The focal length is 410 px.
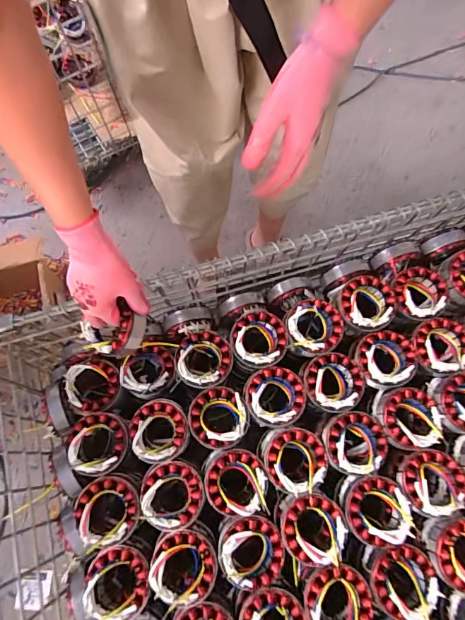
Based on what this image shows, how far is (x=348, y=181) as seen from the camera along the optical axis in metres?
1.19

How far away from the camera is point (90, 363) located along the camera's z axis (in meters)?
0.66

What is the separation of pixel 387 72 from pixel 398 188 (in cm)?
42.0

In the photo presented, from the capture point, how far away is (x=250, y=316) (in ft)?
2.07

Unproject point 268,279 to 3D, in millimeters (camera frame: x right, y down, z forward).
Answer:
(63, -52, 704)

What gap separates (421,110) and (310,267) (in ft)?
2.96

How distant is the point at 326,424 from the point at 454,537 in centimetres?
21.0

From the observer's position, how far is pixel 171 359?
0.67 metres

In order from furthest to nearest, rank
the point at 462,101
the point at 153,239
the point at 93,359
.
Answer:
the point at 462,101 → the point at 153,239 → the point at 93,359

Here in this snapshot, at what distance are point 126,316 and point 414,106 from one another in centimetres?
119.4

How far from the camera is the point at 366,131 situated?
4.027ft

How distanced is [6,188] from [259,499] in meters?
1.15

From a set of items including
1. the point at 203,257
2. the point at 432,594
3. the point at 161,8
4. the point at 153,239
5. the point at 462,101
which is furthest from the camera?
the point at 462,101

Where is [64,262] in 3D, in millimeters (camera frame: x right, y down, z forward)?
(-467, -133, 1131)

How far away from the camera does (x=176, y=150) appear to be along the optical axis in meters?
0.62

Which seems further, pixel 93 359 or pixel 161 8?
pixel 93 359

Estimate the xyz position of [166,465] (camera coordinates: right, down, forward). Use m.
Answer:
(-0.094, 0.220, 0.576)

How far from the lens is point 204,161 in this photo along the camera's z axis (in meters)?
0.65

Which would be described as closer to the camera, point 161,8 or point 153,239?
point 161,8

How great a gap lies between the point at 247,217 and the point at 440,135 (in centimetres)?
64.7

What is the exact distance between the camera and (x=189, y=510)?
0.55m

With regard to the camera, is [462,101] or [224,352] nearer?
[224,352]

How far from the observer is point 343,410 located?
582 millimetres
